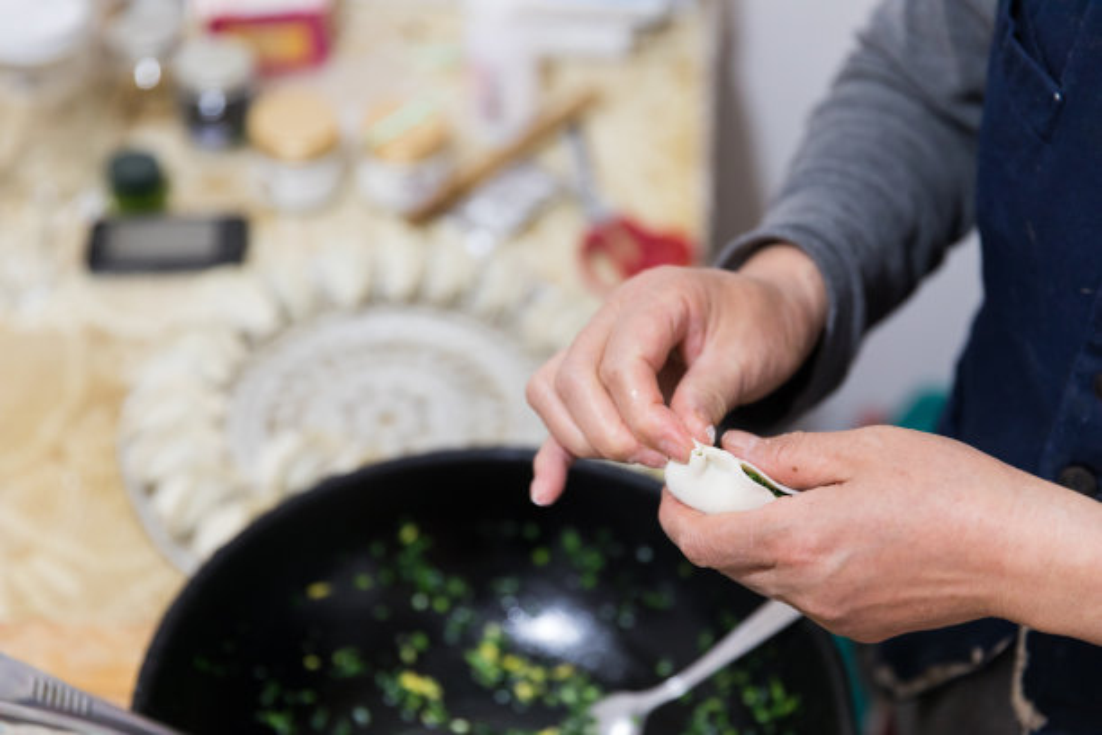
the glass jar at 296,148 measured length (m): 0.1
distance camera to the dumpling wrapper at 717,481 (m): 1.0
